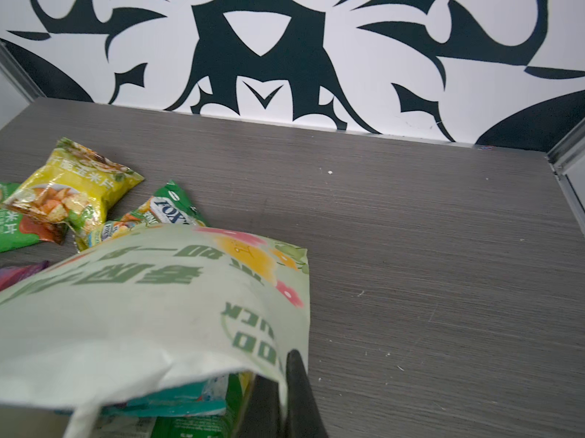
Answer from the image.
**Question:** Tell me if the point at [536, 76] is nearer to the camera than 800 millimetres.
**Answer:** yes

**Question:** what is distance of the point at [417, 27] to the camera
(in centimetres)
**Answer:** 38.9 centimetres

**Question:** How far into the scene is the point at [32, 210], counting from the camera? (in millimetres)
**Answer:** 349 millimetres

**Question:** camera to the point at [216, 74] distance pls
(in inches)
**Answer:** 19.9 inches

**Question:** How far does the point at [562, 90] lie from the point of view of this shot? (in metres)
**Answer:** 0.415 metres

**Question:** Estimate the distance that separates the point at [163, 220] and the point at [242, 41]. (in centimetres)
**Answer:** 33.5 centimetres

